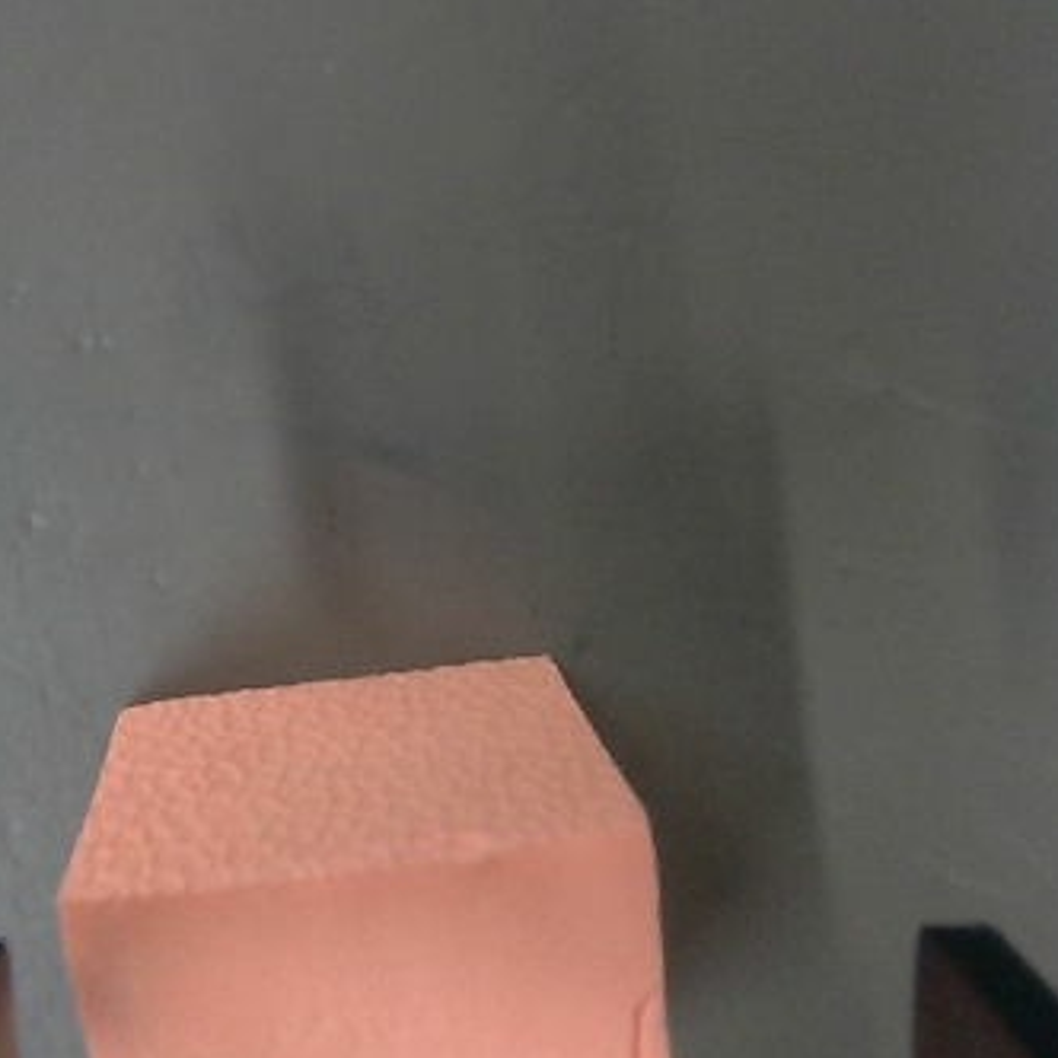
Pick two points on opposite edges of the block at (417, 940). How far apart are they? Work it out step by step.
True size ≈ 6.0 cm
Endpoints: (72, 969), (656, 921)
Size in pixels = √((656 - 72)² + (969 - 921)²) = 586 px
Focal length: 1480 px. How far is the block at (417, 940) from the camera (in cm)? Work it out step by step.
Depth = focal length · true size / size in pixels = 1480 · 6.0 / 586 = 15.2 cm
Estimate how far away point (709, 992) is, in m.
0.22
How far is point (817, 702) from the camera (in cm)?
21.1
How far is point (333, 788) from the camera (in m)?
0.17
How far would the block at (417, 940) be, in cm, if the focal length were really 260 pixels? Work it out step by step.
Depth = focal length · true size / size in pixels = 260 · 6.0 / 586 = 2.7 cm
